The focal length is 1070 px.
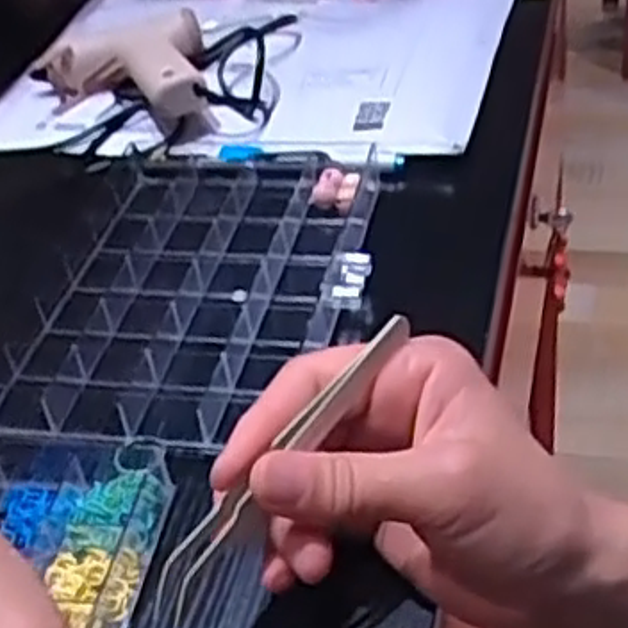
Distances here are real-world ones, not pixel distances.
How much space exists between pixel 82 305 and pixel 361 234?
0.476 ft

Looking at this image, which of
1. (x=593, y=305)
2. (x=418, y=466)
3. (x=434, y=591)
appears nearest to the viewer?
(x=418, y=466)

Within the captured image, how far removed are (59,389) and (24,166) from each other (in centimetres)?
18.8

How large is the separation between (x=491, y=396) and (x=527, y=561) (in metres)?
0.057

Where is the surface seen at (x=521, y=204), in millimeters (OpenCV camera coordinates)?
(116, -61, 603)

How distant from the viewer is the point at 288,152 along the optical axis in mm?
575

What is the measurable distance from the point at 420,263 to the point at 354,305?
121mm

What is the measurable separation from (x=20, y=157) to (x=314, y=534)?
1.225 ft

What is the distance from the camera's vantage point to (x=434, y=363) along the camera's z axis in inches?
13.67

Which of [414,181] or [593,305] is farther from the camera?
[593,305]

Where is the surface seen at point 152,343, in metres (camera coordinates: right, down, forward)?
(-0.074, 0.014, 0.490)

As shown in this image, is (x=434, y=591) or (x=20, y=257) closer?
(x=434, y=591)

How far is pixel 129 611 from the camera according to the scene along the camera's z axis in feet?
1.205

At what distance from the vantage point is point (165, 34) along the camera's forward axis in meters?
0.675

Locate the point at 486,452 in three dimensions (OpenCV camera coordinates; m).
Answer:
(0.052, 0.042, 0.325)

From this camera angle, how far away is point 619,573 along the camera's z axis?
0.333 m

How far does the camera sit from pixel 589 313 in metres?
1.547

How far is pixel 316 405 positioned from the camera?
33.6cm

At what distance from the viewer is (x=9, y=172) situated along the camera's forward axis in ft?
1.982

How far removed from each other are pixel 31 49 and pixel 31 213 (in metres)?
0.267

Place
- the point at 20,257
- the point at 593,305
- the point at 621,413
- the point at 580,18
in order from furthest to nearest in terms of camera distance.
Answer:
the point at 580,18, the point at 593,305, the point at 621,413, the point at 20,257

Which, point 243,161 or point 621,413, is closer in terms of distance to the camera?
point 243,161

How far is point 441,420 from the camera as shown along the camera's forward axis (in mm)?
336
